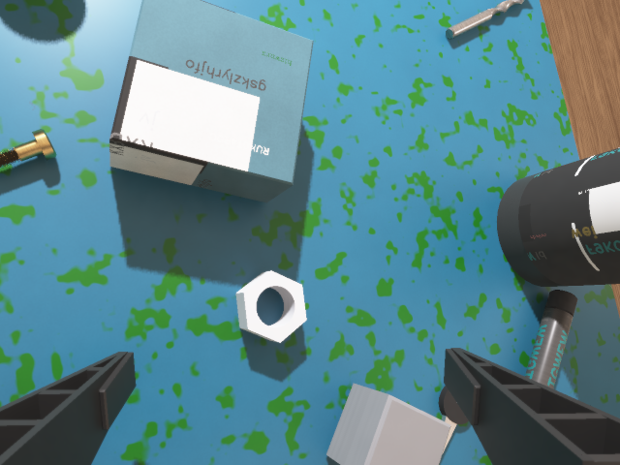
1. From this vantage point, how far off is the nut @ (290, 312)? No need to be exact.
About 20 cm.
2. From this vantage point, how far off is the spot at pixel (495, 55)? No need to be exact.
About 28 cm.
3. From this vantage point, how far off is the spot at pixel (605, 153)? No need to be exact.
About 22 cm.
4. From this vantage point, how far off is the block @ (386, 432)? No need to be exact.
About 18 cm.
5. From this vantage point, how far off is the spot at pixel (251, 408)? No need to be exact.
About 20 cm.
